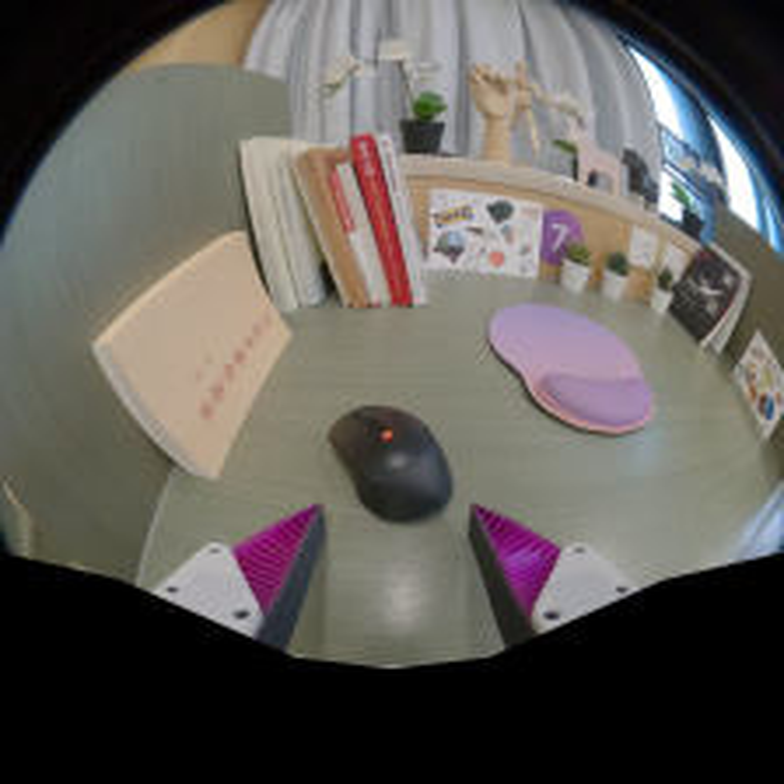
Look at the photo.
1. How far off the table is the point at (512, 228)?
91 millimeters
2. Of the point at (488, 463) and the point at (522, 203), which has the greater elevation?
The point at (522, 203)
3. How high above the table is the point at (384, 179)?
180 millimeters
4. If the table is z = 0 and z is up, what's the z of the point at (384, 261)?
68 millimeters
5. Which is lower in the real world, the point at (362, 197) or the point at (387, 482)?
The point at (387, 482)
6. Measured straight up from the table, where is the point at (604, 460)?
0 millimeters
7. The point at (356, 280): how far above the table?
44 millimeters
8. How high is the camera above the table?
207 millimeters
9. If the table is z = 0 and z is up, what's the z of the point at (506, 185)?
172 millimeters
